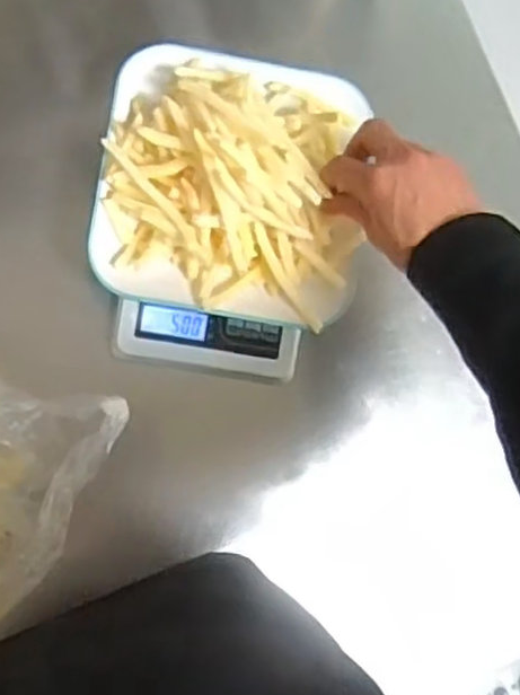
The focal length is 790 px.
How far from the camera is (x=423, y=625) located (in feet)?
4.844

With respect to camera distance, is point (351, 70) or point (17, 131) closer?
point (17, 131)

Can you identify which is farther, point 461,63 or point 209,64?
point 461,63

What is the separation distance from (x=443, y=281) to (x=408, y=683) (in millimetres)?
1158

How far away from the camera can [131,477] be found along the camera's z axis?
29.39 inches

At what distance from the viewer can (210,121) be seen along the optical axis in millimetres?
572

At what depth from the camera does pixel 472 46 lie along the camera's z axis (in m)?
0.746

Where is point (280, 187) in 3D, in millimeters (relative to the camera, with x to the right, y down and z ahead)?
(13, -113, 569)

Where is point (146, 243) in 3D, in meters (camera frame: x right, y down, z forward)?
(-0.088, -0.080, 0.602)

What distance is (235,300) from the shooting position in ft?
1.984

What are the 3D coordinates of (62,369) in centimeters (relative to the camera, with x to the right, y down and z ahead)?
(-18.7, 2.1, 73.1)

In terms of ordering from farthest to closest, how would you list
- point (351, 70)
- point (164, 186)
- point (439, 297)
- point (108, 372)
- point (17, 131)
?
point (351, 70), point (108, 372), point (17, 131), point (164, 186), point (439, 297)

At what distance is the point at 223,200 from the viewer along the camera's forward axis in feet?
1.852

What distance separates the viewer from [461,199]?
553 mm

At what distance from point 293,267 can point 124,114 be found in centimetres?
17.9

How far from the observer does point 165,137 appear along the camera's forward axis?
23.38 inches

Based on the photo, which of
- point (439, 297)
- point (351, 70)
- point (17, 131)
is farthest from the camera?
point (351, 70)

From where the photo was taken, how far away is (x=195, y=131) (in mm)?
561

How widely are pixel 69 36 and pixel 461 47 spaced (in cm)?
35.6

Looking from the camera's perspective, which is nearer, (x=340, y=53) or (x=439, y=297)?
(x=439, y=297)

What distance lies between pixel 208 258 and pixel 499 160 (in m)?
0.326

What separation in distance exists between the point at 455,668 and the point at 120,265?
3.767 feet

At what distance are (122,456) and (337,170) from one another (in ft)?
1.101
